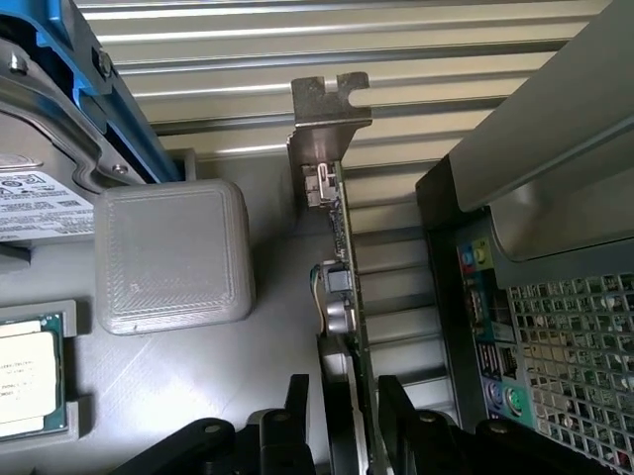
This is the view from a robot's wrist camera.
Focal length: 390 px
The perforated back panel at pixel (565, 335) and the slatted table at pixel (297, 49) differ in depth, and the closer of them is the perforated back panel.
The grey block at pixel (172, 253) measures 2.8 centimeters across.
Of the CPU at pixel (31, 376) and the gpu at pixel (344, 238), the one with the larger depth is the CPU.
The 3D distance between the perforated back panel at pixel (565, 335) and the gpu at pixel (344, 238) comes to 9.2 centimeters.
